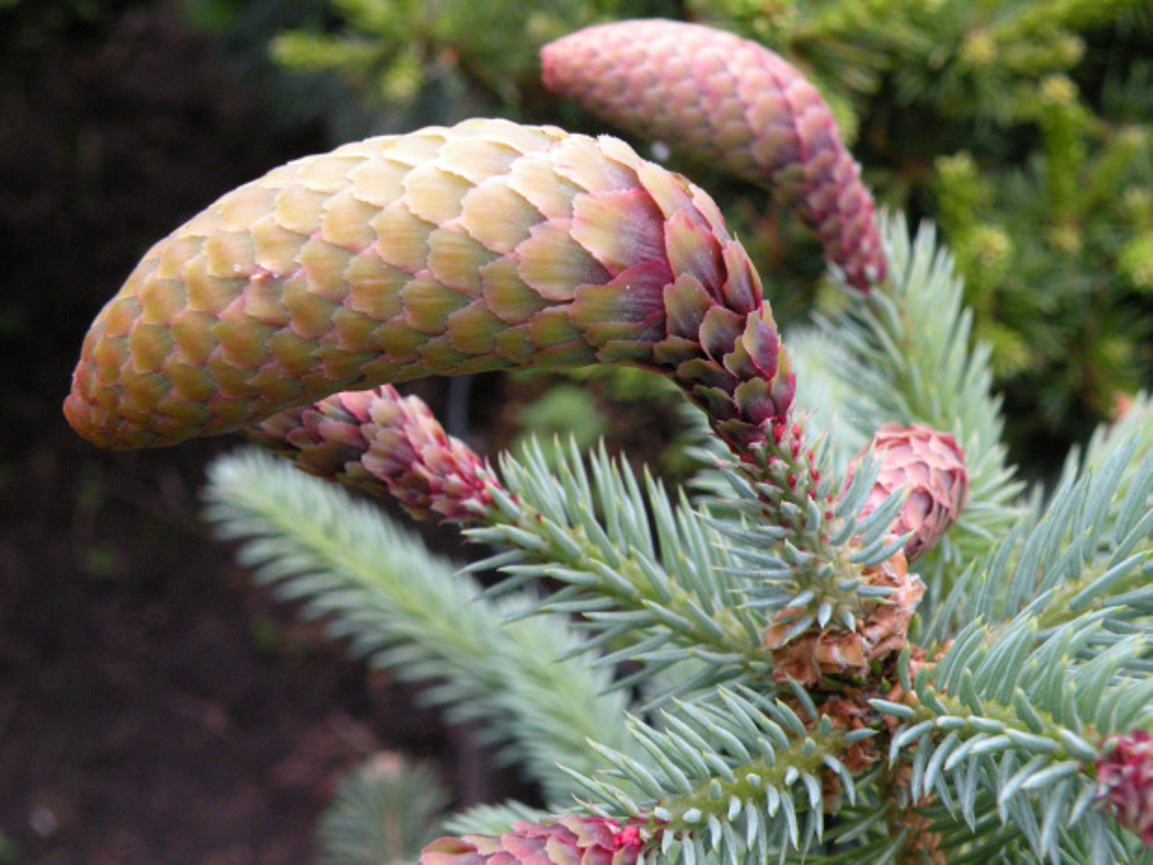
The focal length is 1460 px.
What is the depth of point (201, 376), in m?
0.166
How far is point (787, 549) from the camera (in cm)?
19.1
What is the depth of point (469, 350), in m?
0.165
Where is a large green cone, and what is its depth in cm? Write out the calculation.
Location: (428, 283)
Edge pixels: (99, 317), (741, 255)
Apparent size = sqrt((741 - 99)**2 + (317 - 255)**2) = 645 px
Physical size ~ 7.3 cm
Distance = focal length * physical size / apparent size = 1460 * 7.3 / 645 = 16.5 cm
